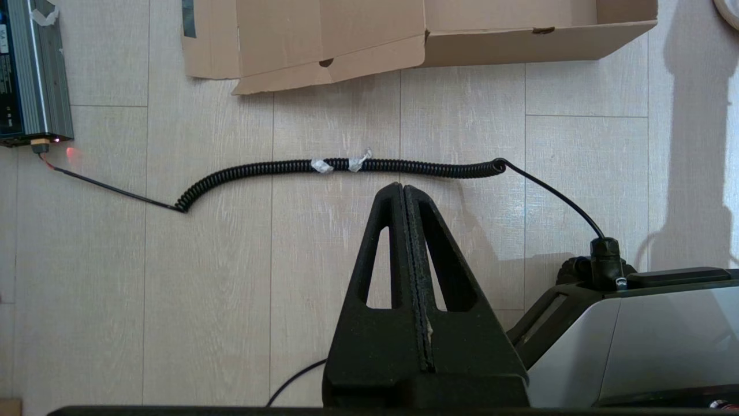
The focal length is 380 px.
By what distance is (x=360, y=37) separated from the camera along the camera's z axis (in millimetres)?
550

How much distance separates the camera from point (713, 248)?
62.7 cm

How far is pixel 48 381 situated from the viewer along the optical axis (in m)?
0.626

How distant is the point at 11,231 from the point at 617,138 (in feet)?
3.391

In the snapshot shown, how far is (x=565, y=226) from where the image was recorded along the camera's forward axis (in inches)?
24.63

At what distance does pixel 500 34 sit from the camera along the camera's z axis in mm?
513

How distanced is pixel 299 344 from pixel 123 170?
41.4 cm

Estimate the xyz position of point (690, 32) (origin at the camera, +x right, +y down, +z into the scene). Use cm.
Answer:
(54.3, -30.6, 63.1)

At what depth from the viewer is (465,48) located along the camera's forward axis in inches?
21.96

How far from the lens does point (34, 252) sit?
625 millimetres

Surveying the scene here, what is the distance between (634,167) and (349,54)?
508 millimetres

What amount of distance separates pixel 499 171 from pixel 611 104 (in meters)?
0.280

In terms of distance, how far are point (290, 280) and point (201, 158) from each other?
253 mm

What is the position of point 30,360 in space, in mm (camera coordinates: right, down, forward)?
(-571, 249, 626)

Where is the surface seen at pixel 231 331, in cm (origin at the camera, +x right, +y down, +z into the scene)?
(-23.0, 19.7, 62.2)

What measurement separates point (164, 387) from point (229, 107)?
1.578ft

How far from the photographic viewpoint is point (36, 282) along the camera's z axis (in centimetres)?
62.6

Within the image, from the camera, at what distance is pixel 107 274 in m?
0.624
